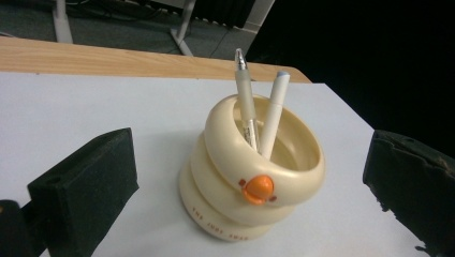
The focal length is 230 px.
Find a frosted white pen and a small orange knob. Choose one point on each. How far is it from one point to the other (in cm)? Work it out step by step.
Frosted white pen: at (281, 79), depth ≈ 18.5 cm
Small orange knob: at (258, 190), depth ≈ 14.5 cm
Difference in the image plane ≈ 8.1 cm
Depth difference = 18.5 − 14.5 = 4.0 cm
Distance = √(difference in the image plane² + depth difference²) = √(8.1² + 4.0²) = 9.0 cm
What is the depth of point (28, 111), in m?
0.21
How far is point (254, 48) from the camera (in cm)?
153.5
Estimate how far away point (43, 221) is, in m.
0.06
